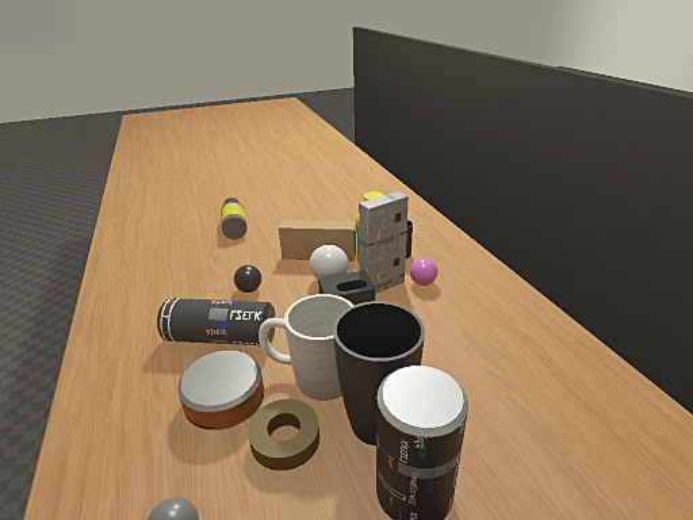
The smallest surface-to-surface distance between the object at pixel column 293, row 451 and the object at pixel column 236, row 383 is 12 mm.
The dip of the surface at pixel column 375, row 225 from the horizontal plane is 90°.
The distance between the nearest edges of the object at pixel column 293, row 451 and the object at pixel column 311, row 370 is 19 mm.
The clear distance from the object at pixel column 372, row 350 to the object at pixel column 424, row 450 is 7 mm.
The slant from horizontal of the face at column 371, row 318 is 88°.
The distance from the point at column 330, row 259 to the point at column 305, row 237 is 90 mm.
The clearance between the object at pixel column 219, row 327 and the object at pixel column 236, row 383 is 28 mm.
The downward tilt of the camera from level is 31°.
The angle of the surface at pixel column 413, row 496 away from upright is 0°.
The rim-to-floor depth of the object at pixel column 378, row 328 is 120 mm.
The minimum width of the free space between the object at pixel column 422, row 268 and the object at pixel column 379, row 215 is 7 mm.
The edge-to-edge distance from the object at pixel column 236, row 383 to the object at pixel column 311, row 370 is 13 mm.
